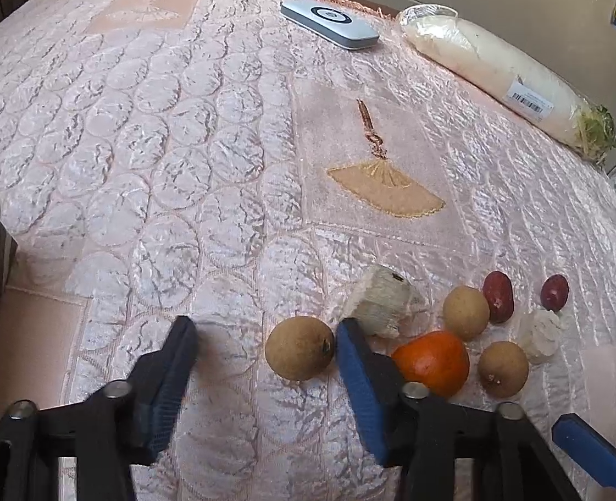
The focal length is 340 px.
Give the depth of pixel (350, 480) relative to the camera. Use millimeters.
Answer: 109 mm.
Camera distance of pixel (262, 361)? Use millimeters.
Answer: 125 mm.
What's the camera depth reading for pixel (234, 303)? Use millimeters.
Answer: 133 mm.
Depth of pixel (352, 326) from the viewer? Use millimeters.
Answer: 119 mm.
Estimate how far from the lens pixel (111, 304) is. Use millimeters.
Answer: 117 mm.
